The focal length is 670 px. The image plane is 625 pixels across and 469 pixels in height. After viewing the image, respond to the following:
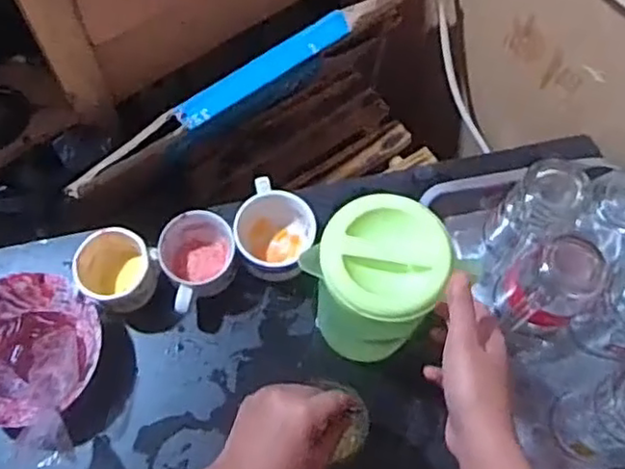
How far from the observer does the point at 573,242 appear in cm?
66.9

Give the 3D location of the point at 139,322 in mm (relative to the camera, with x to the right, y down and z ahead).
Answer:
(-190, 96, 725)

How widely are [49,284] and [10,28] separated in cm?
38.9

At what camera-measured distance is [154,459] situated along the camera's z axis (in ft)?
2.277

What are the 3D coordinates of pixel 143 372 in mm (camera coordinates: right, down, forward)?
(-182, 148, 714)

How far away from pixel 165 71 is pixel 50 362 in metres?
0.460

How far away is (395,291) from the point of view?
1.800 ft

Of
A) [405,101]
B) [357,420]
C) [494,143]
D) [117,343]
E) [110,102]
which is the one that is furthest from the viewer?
[405,101]

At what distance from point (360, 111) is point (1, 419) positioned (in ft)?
2.056

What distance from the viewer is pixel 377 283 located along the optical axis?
1.809 ft

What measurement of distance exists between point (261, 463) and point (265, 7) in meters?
0.699

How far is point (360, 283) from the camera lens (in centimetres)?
55.1

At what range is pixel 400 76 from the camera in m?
1.088

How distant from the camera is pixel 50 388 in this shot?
2.096 ft

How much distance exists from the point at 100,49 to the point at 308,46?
0.822 feet

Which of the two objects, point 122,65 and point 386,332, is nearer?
point 386,332

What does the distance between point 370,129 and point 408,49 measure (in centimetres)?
16.2

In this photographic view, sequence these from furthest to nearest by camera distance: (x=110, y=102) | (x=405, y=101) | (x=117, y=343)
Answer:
(x=405, y=101)
(x=110, y=102)
(x=117, y=343)

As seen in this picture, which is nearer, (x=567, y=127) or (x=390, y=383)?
(x=390, y=383)

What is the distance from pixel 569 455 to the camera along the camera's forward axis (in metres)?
0.701

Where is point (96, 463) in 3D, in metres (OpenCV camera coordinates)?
(-0.224, 0.238, 0.685)

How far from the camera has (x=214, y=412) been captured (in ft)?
2.334

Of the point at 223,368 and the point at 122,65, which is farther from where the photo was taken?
the point at 122,65
